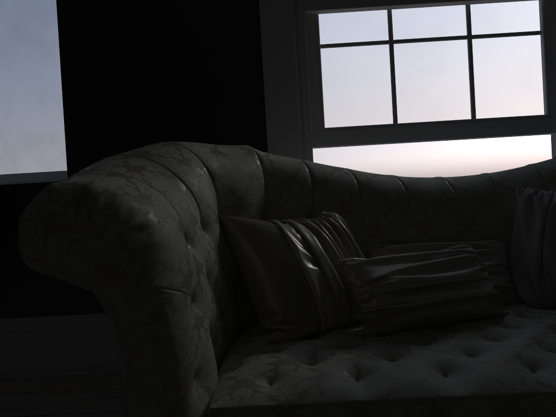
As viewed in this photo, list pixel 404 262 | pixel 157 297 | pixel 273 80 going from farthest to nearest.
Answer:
pixel 273 80, pixel 404 262, pixel 157 297

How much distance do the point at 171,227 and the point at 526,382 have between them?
89 cm

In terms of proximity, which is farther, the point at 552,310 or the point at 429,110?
the point at 429,110

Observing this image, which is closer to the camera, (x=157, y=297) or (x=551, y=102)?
(x=157, y=297)

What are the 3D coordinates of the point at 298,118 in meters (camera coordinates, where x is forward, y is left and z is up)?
(2.54, -0.11, 0.53)

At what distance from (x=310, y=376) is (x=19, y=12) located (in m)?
3.04

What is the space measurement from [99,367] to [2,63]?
6.52ft

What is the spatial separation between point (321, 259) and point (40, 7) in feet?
8.59

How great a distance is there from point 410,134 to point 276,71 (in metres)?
0.80

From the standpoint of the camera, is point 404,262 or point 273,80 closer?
point 404,262

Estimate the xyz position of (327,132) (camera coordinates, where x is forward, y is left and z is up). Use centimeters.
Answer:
(262, -27, 47)

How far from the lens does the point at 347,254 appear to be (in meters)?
1.72

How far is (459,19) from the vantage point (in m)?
2.63

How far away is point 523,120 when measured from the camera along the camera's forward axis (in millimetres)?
2609

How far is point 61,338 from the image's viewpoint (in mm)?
2694

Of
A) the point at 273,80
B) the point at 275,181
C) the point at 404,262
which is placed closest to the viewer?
the point at 404,262

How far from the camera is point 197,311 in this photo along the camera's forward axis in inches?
48.1

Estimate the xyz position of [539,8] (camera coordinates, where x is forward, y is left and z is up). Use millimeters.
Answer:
(2623, -1427, 1142)

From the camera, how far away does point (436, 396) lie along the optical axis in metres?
1.06

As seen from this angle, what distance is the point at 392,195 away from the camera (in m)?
2.02

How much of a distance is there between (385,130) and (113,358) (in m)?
1.95

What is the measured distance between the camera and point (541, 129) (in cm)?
261

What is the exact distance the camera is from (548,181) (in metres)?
2.03
